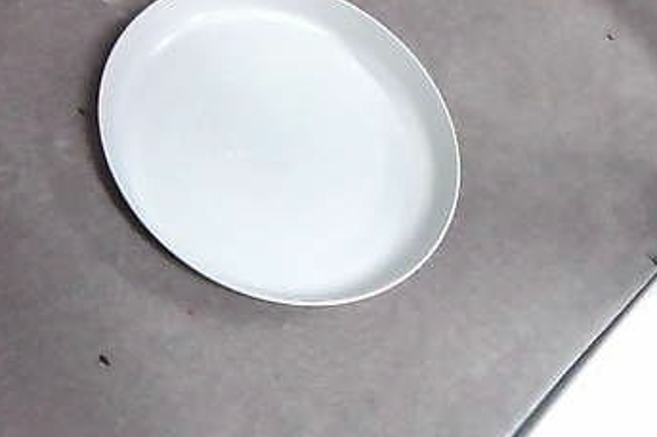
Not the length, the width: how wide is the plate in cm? 18.8 centimeters.
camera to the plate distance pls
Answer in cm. 45.1 centimeters.
